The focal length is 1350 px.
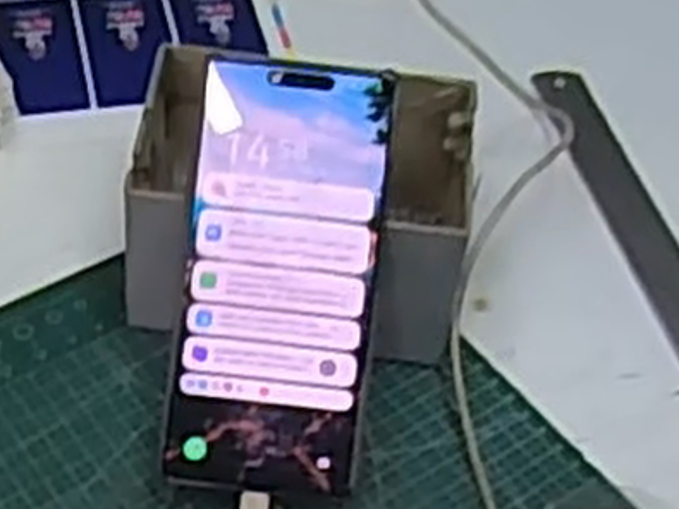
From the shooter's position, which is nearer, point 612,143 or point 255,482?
point 255,482

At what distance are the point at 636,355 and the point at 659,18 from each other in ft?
0.866

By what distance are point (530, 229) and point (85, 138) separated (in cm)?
22.2

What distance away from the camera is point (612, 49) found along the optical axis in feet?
2.492

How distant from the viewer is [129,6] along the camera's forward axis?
0.748m

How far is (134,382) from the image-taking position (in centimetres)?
55.2

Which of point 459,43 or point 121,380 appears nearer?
point 121,380

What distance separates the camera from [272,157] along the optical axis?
514 millimetres

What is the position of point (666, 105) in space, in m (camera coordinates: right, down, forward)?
(0.174, -0.079, 0.730)

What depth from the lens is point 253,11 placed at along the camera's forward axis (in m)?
0.757

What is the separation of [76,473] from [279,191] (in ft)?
0.445

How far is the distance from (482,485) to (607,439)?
0.218ft

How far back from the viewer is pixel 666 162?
0.697m

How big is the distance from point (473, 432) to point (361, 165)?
12.2 centimetres

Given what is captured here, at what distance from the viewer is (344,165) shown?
51.2 centimetres

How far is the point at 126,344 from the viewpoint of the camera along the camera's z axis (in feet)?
1.861

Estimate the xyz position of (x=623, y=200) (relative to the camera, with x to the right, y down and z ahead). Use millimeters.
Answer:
(139, -27, 669)

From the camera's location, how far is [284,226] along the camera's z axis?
511 mm

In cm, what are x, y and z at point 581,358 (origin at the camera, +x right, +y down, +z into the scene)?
(10.7, 4.6, 59.7)

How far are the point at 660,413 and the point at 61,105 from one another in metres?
0.332
